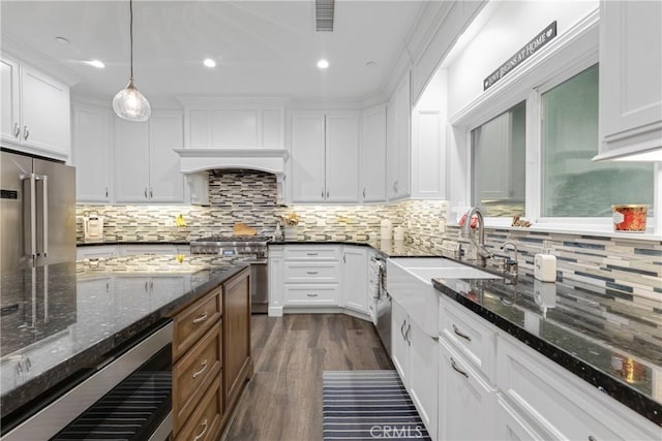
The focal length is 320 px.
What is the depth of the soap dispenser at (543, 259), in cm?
141.0
